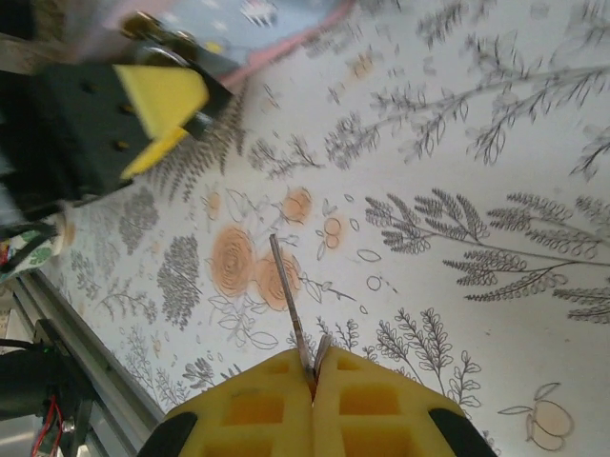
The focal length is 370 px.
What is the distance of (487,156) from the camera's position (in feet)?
0.406

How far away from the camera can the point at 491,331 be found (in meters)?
0.117

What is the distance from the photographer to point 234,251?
0.212m

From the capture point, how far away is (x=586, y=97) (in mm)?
107

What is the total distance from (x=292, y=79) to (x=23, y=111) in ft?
0.410

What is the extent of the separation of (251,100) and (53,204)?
0.383 ft

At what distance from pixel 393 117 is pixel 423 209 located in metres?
0.041

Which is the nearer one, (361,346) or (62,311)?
(361,346)

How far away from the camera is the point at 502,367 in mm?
113

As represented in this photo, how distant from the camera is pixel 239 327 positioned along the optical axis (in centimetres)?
20.2

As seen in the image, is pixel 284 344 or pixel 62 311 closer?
pixel 284 344

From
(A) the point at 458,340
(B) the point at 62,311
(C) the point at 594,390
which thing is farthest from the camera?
(B) the point at 62,311

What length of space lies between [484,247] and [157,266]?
229 millimetres

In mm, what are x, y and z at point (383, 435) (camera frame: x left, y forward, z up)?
(-12, 58, -33)

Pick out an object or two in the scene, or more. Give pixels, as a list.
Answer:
- key (286, 290)

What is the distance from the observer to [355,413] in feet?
0.238

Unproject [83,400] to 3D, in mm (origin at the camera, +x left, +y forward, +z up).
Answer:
(200, 327, -153)

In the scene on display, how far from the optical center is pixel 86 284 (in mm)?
379
